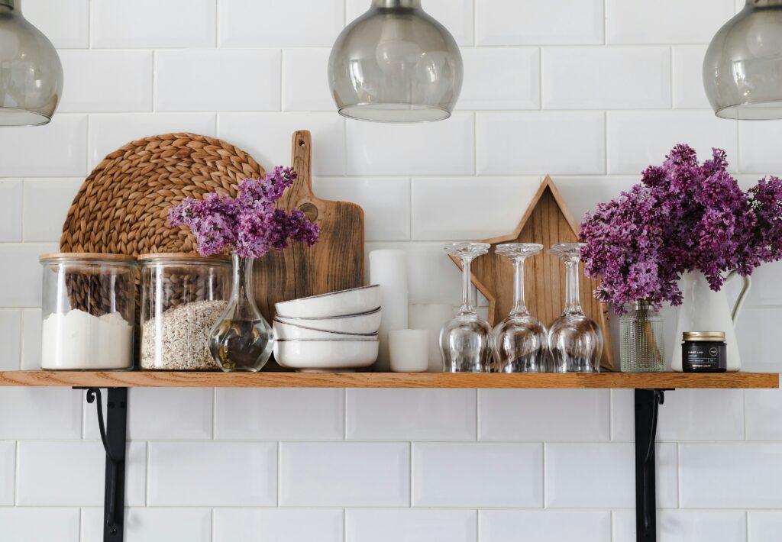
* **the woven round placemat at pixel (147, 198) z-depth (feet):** 6.0
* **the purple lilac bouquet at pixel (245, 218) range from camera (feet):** 5.4
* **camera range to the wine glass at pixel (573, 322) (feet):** 5.6
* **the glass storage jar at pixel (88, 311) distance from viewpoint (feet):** 5.5
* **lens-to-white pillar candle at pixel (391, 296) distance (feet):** 5.8
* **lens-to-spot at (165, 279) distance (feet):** 5.6
